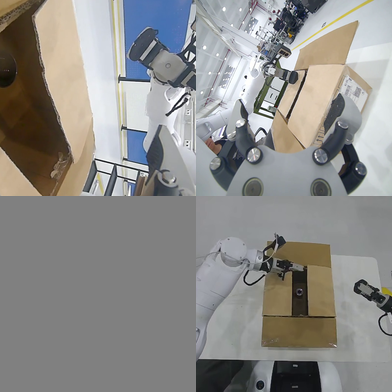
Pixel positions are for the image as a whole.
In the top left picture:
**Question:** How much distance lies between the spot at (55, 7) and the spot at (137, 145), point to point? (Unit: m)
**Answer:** 4.25 m

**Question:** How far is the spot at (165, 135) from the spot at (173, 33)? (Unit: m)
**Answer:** 3.04 m

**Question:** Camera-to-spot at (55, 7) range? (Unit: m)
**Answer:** 0.17 m

